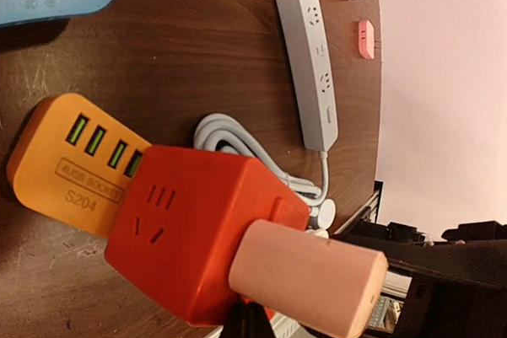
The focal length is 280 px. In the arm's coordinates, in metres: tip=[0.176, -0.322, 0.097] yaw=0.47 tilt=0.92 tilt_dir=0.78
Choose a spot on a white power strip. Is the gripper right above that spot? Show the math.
White power strip: at (299, 9)
Where the gripper would land: (119, 236)
Gap right in the picture: about 0.159 m
Gap up in the picture: about 0.166 m
Picture right, in the arm's axes = (cos(yaw), sin(yaw)) = (cos(0.47), sin(0.47)) = (0.892, 0.453)
Picture up, in the arm's axes = (-sin(yaw), cos(yaw)) = (-0.453, 0.892)
Move = gap right * picture right + gap up * picture up = 0.159 * (0.892, 0.453) + 0.166 * (-0.453, 0.892) = (0.067, 0.220) m
Target = tip + move = (0.176, -0.322) + (0.067, 0.220) = (0.243, -0.102) m
Length of the move = sqrt(0.067^2 + 0.220^2) = 0.230 m
Lined up (within 0.02 m)? 0.230 >= 0.02, so no
